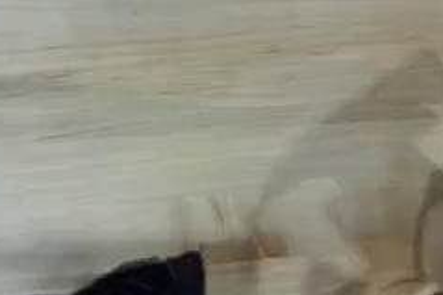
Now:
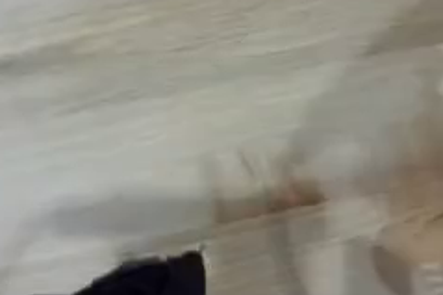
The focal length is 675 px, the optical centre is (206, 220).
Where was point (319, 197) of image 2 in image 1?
[283, 251]
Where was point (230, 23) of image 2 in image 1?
[216, 74]
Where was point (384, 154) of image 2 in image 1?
[349, 218]
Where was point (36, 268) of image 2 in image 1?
out of view
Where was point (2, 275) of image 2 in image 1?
out of view
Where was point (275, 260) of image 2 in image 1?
out of view
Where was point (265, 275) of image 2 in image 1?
out of view
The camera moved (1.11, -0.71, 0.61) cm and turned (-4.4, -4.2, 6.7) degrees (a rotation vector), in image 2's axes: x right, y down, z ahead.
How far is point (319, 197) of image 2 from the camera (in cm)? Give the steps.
In image 1: (283, 251)
Lens distortion: small
Corrected for the turn = (283, 251) rotated by (4.4, 4.2, -6.7) degrees = (334, 187)
Parallax in x = 334 - 319 = 15 px
Pixels from centre = 334 - 206 = 128 px
Depth = (focal length × move right - pixels from centre × move ahead) / parallax = (675 × 1.11 - 128 × 0.61) / 15 = (749.25 - 78.08) / 15 = 671.17 / 15 = 44.7 cm
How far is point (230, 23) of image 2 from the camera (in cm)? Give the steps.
In image 1: (216, 74)
Lens distortion: small
Corrected for the turn = (216, 74) rotated by (4.4, 4.2, -6.7) degrees = (246, 15)
Parallax in x = 246 - 230 = 16 px
Pixels from centre = 246 - 206 = 40 px
Depth = (focal length × move right - pixels from centre × move ahead) / parallax = (675 × 1.11 - 40 × 0.61) / 16 = (749.25 - 24.4) / 16 = 724.85 / 16 = 45.3 cm
